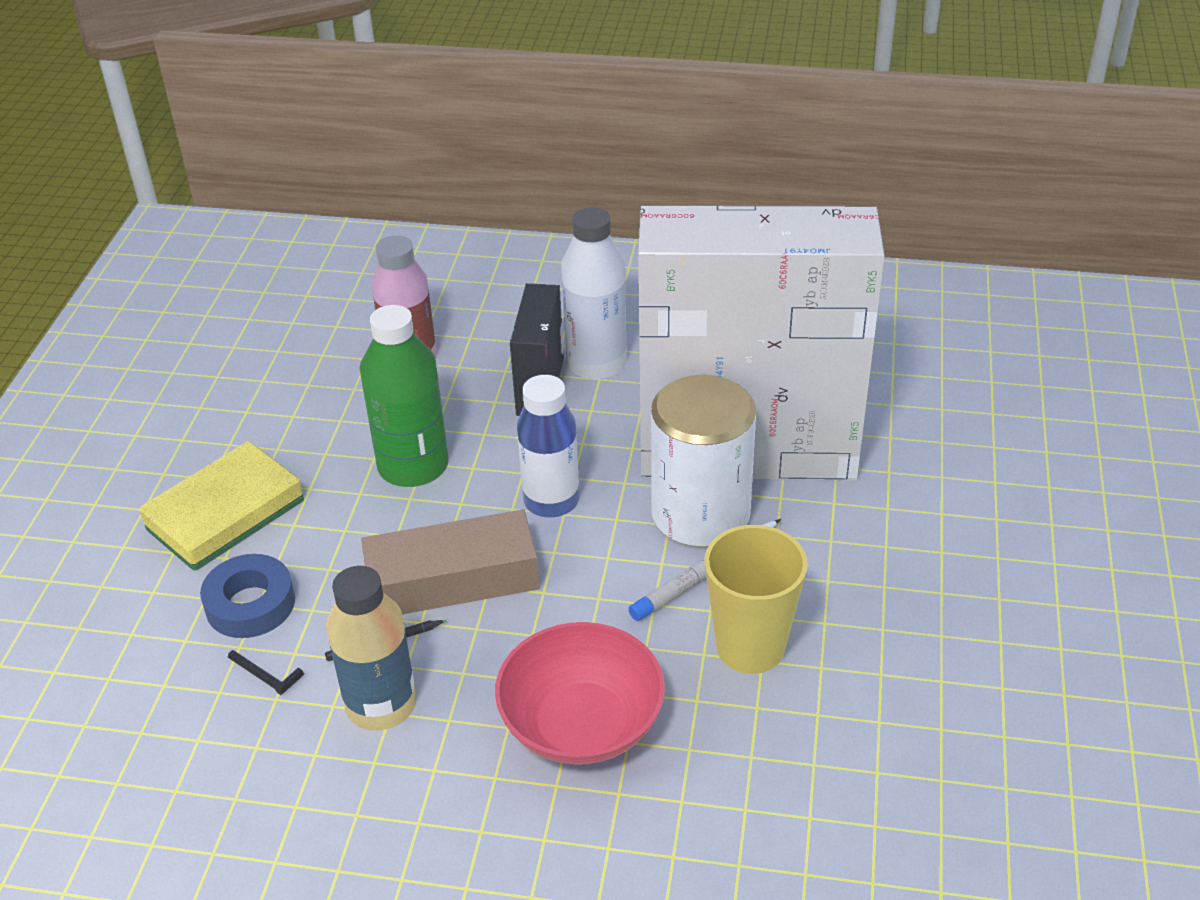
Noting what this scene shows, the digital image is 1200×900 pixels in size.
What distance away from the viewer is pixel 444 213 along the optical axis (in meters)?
1.574

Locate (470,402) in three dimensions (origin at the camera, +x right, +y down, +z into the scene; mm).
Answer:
(-107, -39, 1232)

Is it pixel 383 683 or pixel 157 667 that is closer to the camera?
pixel 383 683

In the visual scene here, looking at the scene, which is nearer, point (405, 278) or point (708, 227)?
point (708, 227)

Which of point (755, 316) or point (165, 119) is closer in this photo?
point (755, 316)

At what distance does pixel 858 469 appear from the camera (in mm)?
1160

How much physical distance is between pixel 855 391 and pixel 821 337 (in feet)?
0.187

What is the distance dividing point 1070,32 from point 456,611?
2.476 m

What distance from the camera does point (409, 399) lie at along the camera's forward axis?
110.1cm

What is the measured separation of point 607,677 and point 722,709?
80 millimetres

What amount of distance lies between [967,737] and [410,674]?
1.199ft

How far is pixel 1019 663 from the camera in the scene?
101.6cm

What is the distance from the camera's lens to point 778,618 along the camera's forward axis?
0.971 meters

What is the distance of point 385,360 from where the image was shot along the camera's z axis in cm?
108.7

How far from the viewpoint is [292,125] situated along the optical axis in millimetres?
1532

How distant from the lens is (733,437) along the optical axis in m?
1.033

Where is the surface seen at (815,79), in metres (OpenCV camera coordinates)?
(0.201, -0.346, 1.400)
